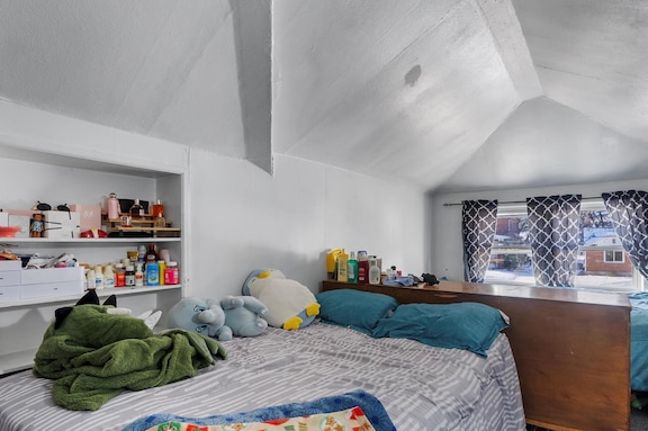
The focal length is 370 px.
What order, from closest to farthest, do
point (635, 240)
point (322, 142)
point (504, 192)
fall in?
point (322, 142) → point (635, 240) → point (504, 192)

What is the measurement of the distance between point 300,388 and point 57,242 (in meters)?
1.45

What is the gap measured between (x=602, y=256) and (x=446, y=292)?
273 centimetres

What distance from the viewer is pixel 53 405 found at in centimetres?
114

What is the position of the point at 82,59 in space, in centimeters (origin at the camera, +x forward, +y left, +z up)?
(149, 97, 63)

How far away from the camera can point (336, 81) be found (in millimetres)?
2130

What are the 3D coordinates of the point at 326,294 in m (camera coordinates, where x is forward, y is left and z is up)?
(2.57, -0.02, -0.56)

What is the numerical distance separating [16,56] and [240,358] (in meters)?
1.50

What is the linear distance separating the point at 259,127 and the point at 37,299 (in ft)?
4.63

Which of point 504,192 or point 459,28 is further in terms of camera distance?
point 504,192

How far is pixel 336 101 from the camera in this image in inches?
90.9

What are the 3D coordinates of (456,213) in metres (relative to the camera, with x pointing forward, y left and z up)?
(4.75, -1.73, 0.03)

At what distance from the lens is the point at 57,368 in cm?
135

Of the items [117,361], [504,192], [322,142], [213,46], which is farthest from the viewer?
[504,192]

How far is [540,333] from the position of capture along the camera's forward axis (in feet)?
6.86

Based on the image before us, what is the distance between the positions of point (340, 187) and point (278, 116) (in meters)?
1.14

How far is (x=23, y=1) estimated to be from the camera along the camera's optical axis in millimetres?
1247

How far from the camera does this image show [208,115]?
2.02 metres

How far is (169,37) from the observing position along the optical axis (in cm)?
152

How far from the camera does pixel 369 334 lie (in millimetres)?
2126

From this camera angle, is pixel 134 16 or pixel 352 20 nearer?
pixel 134 16

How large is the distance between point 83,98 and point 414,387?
185cm

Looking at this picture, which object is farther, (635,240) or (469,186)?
(469,186)
